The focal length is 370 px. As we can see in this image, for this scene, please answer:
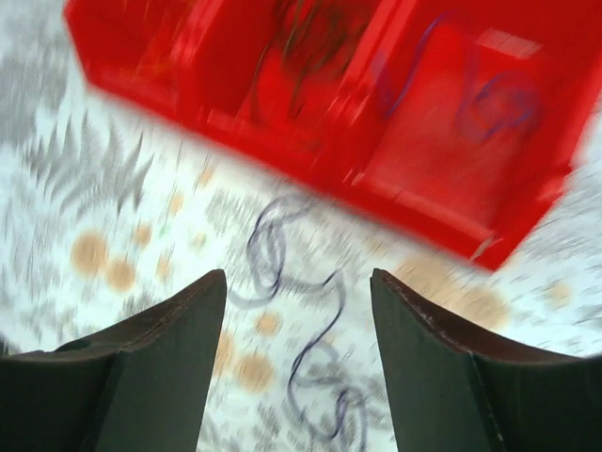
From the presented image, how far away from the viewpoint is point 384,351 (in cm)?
13.0

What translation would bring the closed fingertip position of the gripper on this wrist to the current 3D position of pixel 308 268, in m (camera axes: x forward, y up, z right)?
(0.137, -0.011, 0.007)

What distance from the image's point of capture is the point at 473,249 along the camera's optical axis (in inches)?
8.91

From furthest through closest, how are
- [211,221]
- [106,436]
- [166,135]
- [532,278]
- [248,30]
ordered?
1. [166,135]
2. [211,221]
3. [248,30]
4. [532,278]
5. [106,436]

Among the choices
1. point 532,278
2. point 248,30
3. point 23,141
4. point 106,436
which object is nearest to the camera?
point 106,436

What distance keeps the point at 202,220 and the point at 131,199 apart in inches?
3.01

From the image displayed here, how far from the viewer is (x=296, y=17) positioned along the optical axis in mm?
310

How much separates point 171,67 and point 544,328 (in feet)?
1.02

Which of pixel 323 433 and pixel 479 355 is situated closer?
pixel 479 355

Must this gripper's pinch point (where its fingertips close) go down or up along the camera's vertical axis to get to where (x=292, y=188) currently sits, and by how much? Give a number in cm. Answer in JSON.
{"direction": "up", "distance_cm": 5.2}

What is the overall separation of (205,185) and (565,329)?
288 millimetres

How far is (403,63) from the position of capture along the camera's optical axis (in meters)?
0.25

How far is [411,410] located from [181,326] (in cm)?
6.5

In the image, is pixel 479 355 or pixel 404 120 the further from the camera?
pixel 404 120

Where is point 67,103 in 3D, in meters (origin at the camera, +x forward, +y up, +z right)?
(0.370, 0.128, -0.237)

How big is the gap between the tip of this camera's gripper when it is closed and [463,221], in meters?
0.13

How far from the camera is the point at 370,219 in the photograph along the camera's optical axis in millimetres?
280

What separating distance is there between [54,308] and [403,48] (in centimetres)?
36.3

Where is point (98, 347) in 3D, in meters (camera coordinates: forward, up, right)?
(0.070, -0.023, -0.039)

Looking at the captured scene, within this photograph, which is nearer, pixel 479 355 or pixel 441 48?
pixel 479 355

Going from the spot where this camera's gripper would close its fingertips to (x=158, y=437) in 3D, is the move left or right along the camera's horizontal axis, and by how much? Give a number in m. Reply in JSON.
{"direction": "left", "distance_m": 0.031}

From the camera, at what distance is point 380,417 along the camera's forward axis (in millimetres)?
259

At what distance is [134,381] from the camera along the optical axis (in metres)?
0.07

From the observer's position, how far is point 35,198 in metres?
0.36

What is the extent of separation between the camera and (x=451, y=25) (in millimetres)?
282

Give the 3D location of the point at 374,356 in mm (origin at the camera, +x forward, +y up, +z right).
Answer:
(266, -91, 53)

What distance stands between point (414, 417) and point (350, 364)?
181 mm
